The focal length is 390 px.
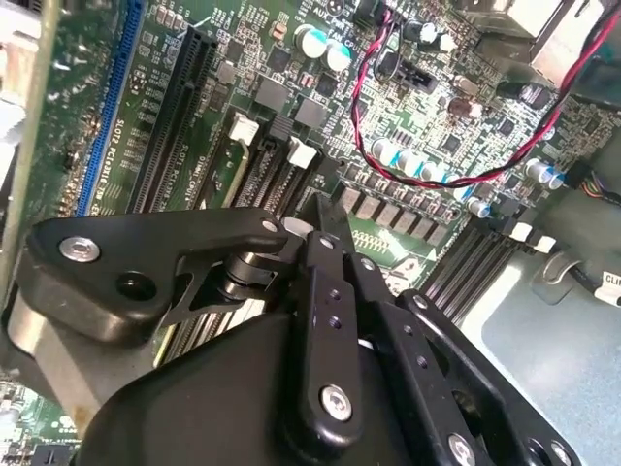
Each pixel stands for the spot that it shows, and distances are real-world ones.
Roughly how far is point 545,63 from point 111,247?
0.13 metres

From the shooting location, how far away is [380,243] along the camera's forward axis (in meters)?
0.18

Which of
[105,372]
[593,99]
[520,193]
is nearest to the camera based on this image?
[105,372]

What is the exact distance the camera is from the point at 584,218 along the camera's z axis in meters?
0.18

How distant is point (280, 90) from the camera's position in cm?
12.4

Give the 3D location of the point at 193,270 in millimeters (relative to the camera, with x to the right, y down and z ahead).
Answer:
(-27, 9, 89)

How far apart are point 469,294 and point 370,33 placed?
0.476 feet

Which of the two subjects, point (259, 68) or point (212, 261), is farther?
point (259, 68)

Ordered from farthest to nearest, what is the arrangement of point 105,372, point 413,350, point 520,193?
1. point 520,193
2. point 413,350
3. point 105,372

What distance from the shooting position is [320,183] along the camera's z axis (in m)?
0.15

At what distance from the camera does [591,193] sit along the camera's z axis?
17.7 centimetres

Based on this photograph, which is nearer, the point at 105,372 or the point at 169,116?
the point at 105,372

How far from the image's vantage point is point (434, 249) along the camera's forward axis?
18.8 centimetres

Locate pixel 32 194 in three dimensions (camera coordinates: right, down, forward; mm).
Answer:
(-45, -6, 62)

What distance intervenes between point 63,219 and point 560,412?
8.35 inches

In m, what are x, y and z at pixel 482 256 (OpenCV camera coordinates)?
(0.088, 0.012, 0.195)

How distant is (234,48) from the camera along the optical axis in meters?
0.12

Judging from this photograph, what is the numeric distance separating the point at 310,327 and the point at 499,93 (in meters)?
0.13

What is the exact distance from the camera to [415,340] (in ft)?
0.29

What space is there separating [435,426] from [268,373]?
0.03 metres

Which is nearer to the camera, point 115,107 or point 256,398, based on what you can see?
point 256,398

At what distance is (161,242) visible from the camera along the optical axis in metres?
0.08

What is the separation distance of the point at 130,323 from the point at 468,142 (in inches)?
5.79
